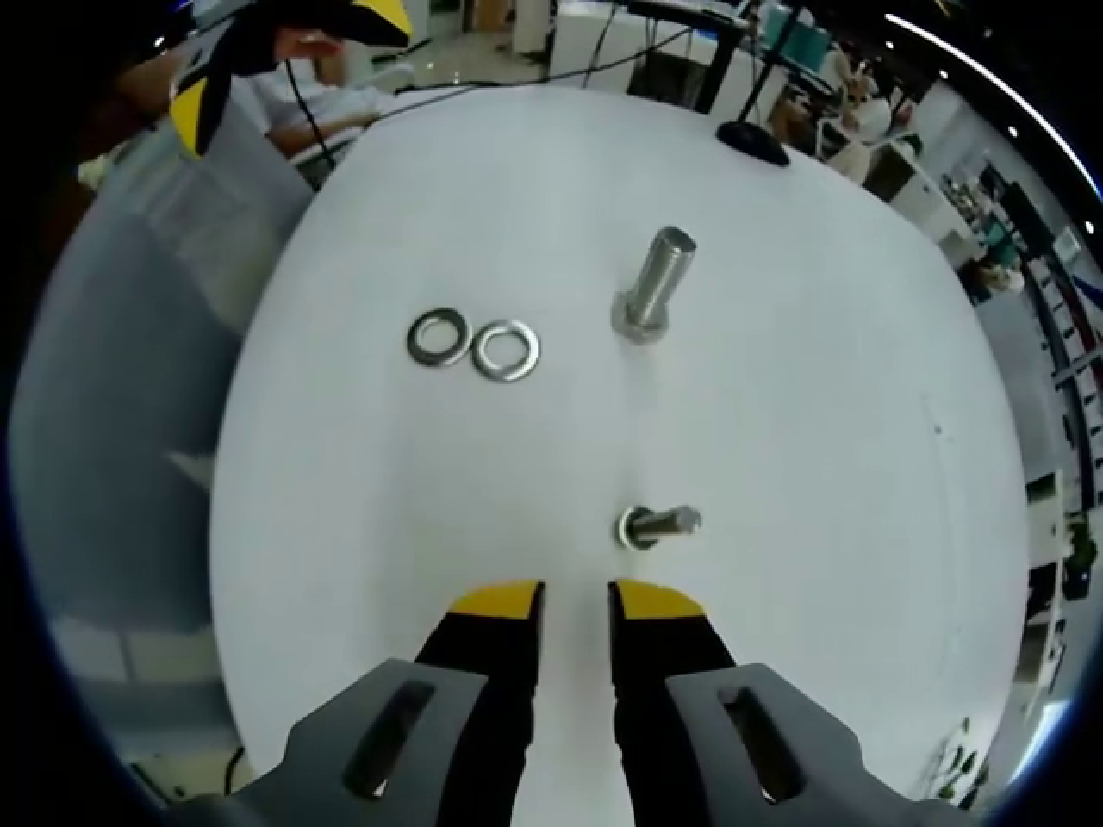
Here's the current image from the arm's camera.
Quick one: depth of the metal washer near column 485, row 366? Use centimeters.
That's 17.6 cm.
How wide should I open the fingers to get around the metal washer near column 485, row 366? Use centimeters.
I'd say 3.3 cm.
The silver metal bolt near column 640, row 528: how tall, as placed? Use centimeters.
It stands 6.0 cm high.
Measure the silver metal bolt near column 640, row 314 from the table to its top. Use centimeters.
It stands 6.5 cm high.
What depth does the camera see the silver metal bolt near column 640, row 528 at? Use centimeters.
It's about 13.9 cm away.
